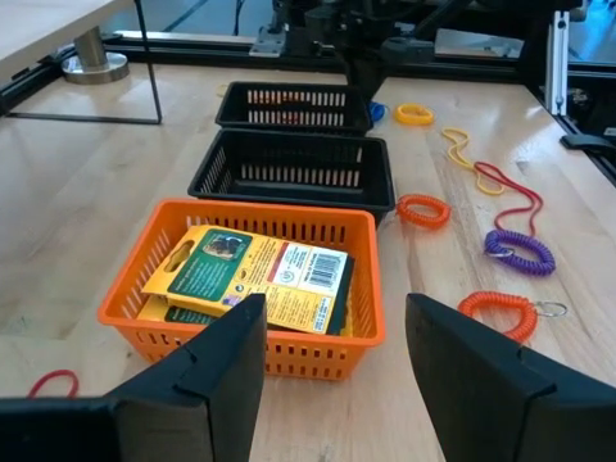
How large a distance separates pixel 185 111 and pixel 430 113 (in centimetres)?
32.2

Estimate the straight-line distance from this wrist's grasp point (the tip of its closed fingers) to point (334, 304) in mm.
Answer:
133

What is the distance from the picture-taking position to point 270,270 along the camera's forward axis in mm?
258

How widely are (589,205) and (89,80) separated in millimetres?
659

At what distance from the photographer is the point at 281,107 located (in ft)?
1.608

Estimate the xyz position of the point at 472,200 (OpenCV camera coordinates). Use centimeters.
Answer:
(16.1, -2.9, 41.1)

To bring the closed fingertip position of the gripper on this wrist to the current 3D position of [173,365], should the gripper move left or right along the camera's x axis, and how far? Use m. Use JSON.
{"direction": "left", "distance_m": 0.029}

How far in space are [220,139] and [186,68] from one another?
1.200ft

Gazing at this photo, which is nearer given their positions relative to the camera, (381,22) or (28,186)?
(28,186)

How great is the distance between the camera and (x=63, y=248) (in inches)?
13.09

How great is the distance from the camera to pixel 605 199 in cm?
42.1

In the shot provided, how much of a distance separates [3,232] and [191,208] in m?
0.186

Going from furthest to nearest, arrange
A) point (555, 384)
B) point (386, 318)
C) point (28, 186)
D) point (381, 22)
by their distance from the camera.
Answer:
point (381, 22)
point (28, 186)
point (386, 318)
point (555, 384)

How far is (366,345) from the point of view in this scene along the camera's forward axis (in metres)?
0.209

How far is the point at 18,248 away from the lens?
33.0 centimetres

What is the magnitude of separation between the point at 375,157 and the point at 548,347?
0.668 ft

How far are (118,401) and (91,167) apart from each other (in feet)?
1.486

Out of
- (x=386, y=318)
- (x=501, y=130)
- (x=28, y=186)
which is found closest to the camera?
(x=386, y=318)

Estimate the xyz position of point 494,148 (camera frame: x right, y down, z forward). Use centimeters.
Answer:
(22.0, -9.8, 49.7)

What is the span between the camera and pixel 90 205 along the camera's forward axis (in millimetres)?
377

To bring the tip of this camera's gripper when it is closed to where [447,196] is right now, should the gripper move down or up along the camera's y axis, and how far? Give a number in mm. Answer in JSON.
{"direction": "up", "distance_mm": 54}

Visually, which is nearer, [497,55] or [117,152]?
[117,152]

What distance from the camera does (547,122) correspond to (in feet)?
1.838

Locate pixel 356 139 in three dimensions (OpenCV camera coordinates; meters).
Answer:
(0.044, -0.084, 0.385)

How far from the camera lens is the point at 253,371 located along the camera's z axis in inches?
3.40

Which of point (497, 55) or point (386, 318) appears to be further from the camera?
point (497, 55)

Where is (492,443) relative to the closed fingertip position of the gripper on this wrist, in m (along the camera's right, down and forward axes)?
(0.023, 0.015, -0.041)
